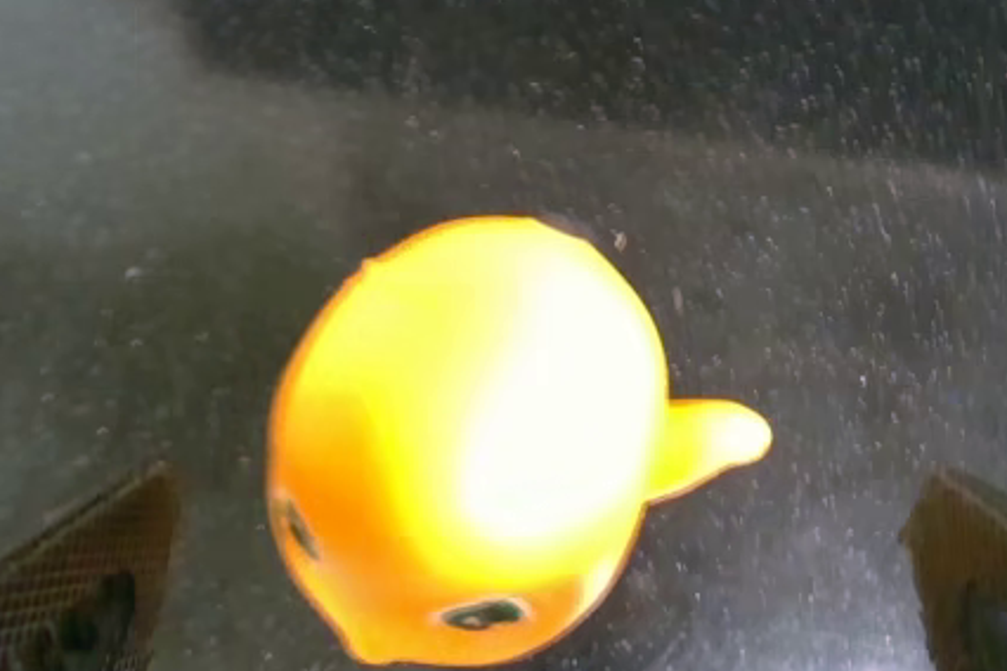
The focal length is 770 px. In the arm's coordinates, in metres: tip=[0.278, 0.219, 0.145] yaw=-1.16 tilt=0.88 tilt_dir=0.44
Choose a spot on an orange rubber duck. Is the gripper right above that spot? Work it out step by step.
Orange rubber duck: at (471, 438)
Spot straight below the gripper: (499, 567)
Error right in the image: about -0.004 m
Error up in the image: about 0.015 m
Image right, in the arm's axes = (cos(yaw), sin(yaw)) = (cos(-1.16), sin(-1.16)) = (0.399, -0.917)
Image up, in the arm's axes = (-sin(yaw), cos(yaw)) = (0.917, 0.399)
Move = error right * image right + error up * image up = -0.004 * (0.399, -0.917) + 0.015 * (0.917, 0.399) = (0.012, 0.010) m
Target = tip + move = (0.278, 0.219) + (0.012, 0.010) = (0.290, 0.229) m
Length of the move = sqrt(0.012^2 + 0.010^2) = 0.016 m
Lined up (within 0.02 m)? 0.016 < 0.02, so yes
